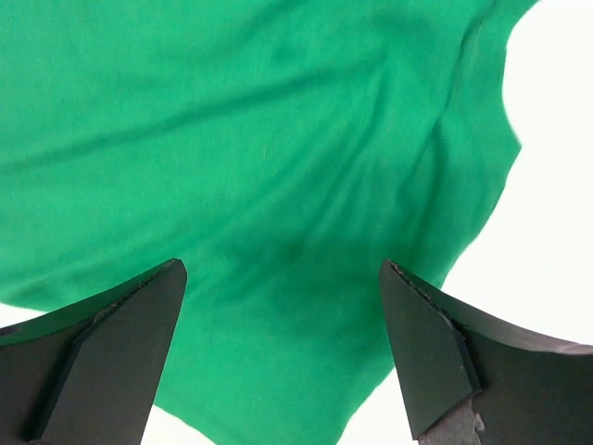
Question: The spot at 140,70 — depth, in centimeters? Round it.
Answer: 23 centimeters

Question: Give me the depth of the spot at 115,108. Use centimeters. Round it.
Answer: 24 centimeters

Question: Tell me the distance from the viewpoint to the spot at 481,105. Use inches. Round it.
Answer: 8 inches

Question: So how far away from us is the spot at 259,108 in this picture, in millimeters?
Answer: 222 millimeters

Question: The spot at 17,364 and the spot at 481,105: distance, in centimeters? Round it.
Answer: 23 centimeters

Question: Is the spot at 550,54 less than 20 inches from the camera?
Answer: yes

